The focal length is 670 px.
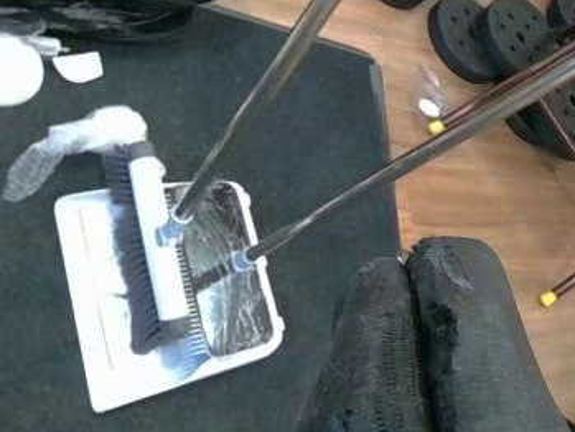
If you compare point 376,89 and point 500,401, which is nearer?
point 500,401

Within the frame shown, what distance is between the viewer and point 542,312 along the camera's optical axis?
4.043ft

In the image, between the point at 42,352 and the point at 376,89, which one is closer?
the point at 42,352

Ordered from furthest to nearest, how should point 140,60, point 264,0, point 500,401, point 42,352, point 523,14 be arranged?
point 523,14
point 264,0
point 140,60
point 42,352
point 500,401

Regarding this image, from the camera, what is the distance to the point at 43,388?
0.773 meters

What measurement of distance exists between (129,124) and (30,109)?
0.123 m

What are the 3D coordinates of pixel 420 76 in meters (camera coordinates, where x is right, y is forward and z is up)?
(0.252, 1.215, 0.263)

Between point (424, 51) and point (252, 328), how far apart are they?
0.693 m

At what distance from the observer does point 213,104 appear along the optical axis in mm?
975

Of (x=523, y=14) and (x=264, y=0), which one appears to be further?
(x=523, y=14)

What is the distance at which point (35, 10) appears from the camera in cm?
80.8

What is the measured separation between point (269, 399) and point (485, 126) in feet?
1.644

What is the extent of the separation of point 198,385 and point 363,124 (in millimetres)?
506

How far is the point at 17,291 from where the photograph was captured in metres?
0.785

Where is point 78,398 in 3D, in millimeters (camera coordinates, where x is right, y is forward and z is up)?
(-226, 785, -199)

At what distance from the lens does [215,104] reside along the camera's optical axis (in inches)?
38.45

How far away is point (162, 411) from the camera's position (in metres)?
0.822

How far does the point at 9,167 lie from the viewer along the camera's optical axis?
0.815 m

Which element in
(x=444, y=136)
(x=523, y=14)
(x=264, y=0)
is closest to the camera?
(x=444, y=136)

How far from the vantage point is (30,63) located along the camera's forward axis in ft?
2.721

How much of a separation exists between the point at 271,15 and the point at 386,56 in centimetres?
24.1

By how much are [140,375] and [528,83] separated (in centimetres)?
55.2

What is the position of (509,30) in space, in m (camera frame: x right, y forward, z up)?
(0.468, 1.326, 0.390)
